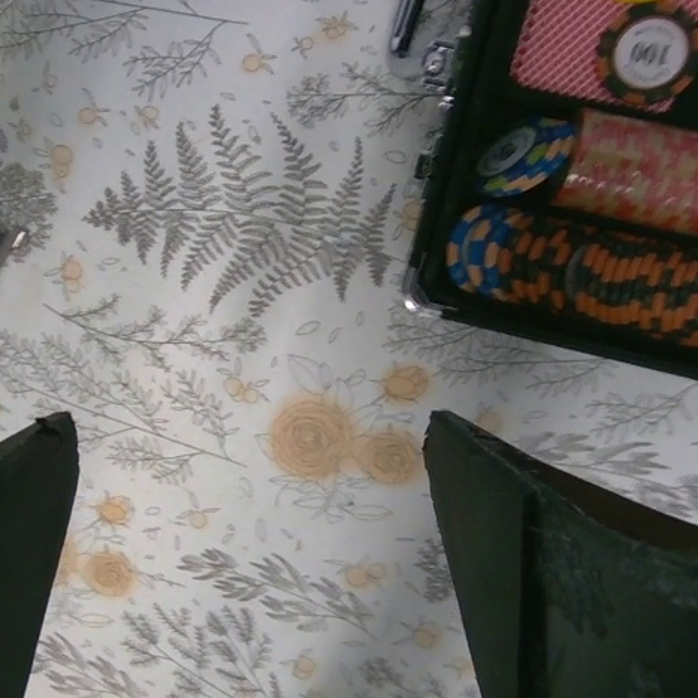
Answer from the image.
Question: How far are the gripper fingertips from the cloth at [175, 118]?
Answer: about 22.2 centimetres

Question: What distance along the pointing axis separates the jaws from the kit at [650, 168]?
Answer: about 12.9 centimetres

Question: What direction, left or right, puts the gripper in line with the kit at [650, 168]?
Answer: right

